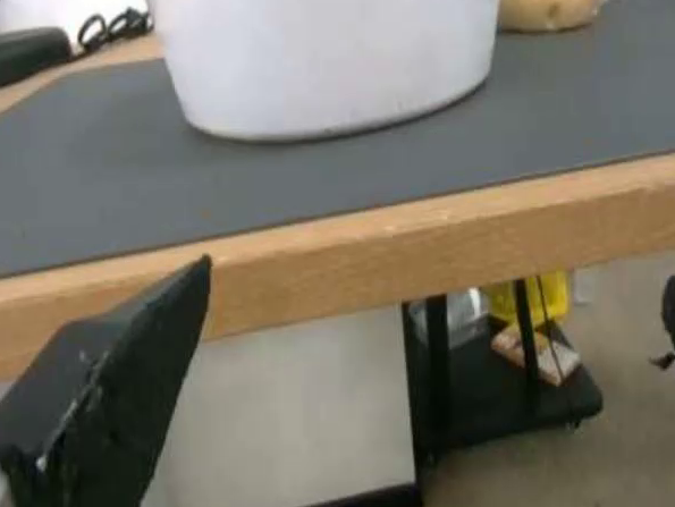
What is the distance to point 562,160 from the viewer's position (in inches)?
8.46

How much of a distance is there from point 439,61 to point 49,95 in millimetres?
343

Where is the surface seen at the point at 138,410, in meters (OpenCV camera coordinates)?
(-0.033, 0.019, 0.094)

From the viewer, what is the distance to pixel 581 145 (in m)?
0.223

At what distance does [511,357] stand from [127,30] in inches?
37.75

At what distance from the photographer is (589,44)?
0.364 meters

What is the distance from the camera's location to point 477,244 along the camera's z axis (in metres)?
0.192

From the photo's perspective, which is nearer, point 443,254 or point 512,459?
point 443,254

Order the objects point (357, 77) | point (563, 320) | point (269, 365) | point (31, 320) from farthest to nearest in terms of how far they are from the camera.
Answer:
point (563, 320)
point (269, 365)
point (357, 77)
point (31, 320)

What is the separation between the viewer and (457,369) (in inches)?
50.65

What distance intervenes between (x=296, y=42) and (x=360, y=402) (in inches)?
33.91

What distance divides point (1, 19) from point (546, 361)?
3.626 ft

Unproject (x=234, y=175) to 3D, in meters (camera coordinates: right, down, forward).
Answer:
(-0.045, -0.026, 0.252)

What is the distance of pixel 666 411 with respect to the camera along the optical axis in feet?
3.892

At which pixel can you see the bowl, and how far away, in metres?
(325,2), 0.240 metres

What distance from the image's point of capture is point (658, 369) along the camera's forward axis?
4.241 ft

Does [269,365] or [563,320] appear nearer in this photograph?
[269,365]

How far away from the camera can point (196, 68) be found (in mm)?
288
